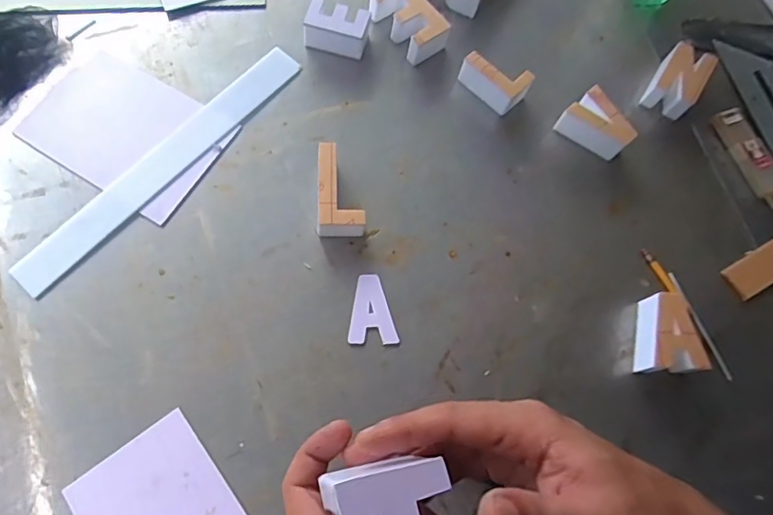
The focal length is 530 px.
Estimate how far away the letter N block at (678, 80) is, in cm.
69.3
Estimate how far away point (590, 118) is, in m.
0.658
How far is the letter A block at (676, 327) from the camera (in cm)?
58.6
